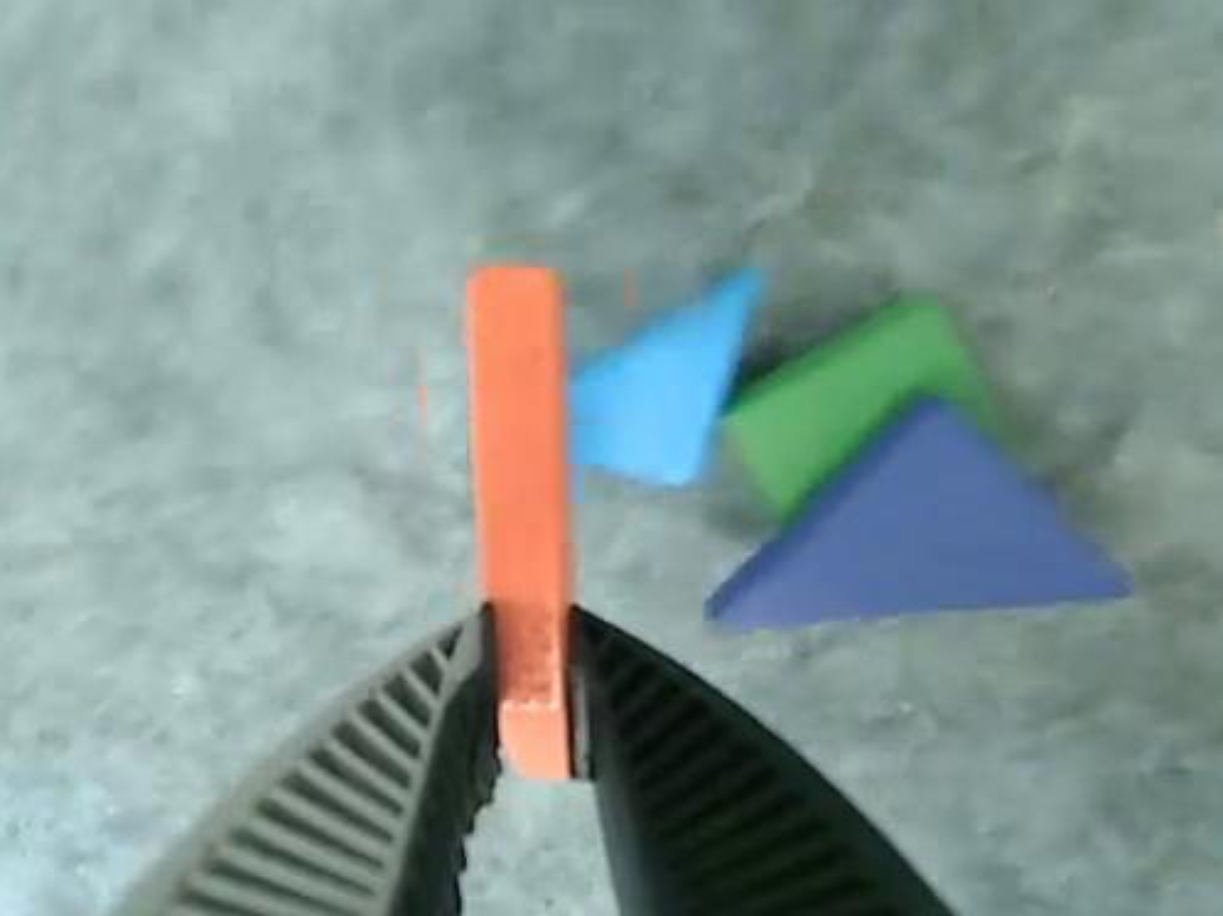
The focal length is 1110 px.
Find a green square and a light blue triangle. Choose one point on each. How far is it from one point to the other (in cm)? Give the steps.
Green square: pixel (801, 423), depth ≈ 16.4 cm
Light blue triangle: pixel (649, 399), depth ≈ 16.2 cm
Difference across the image ≈ 2.3 cm
Depth difference = 16.4 − 16.2 = 0.2 cm
Straight-line distance = √(difference across the image² + depth difference²) = √(2.3² + 0.2²) = 2.3 cm
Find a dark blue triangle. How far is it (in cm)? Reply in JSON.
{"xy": [927, 526], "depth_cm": 16.4}
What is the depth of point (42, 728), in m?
0.195
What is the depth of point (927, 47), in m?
0.152
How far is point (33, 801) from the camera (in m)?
0.201
